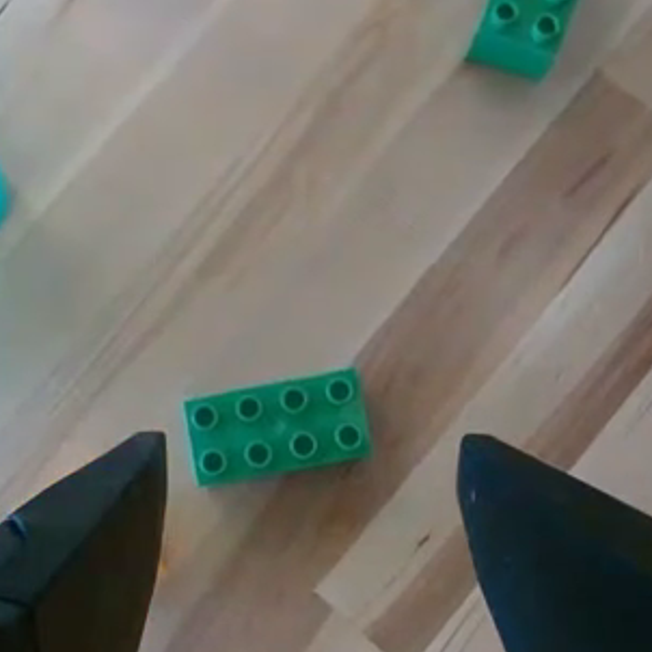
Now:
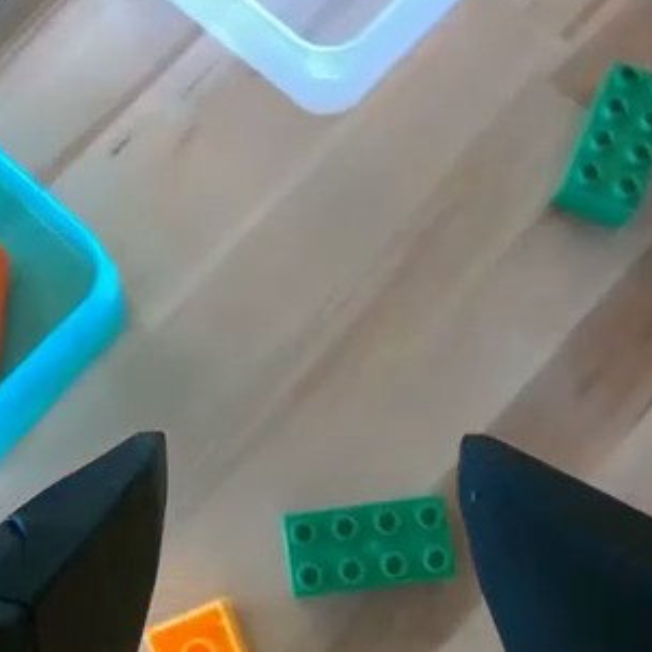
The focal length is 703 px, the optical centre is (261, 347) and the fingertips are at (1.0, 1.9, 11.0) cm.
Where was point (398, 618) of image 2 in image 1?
[313, 502]
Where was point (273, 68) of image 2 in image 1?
out of view
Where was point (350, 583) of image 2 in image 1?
[257, 468]
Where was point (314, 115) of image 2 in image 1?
out of view
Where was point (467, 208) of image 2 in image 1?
[376, 65]
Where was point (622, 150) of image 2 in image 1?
out of view
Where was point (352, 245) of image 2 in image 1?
[253, 111]
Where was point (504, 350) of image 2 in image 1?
[419, 218]
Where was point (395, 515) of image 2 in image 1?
[303, 392]
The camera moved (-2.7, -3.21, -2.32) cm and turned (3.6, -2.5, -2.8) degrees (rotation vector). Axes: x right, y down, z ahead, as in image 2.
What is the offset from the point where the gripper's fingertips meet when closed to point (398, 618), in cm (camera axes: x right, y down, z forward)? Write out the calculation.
Match in image 1: (313, 502)
Lens distortion: small
Without the rotation = (313, 502) rotated by (-3.6, 2.5, 2.8) degrees = (336, 553)
Shift in y = 553 - 618 = -65 px
Pixels from centre = 553 - 347 = 206 px
Depth = (focal length × move down - pixels from centre × move ahead) / shift = (703 × (-3.21) - 206 × (-2.32)) / (-65) = (-2256.63 - (-477.92)) / (-65) = -1778.71 / (-65) = 27.4 cm
Right of the camera = (x - centre x) × depth / focal length = (398 - 261) × 27.4 / 703 = 5.3 cm
Down from the camera = (y - centre y) × depth / focal length = (618 - 347) × 27.4 / 703 = 10.6 cm
From the fingertips = (right, down, depth) - fingertips = (5.3, 10.6, 27.4) - (1.0, 1.9, 11.0) = (4.3, 8.7, 16.4) cm
Would the fingertips close on that exact spot? no
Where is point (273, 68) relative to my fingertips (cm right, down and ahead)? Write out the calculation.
Match in image 1: out of view, so can't triangulate
Estimated depth ≈ 31.3 cm
Right of the camera = (x - centre x) × depth / focal length = (273 - 261) × 31.3 / 703 = 0.5 cm
Down from the camera = (y - centre y) × depth / focal length = (68 - 347) × 31.3 / 703 = -12.4 cm
From the fingertips = (right, down, depth) - fingertips = (0.5, -12.4, 31.3) - (1.0, 1.9, 11.0) = (-0.5, -14.3, 20.3) cm
Would the fingertips close on that exact spot? no
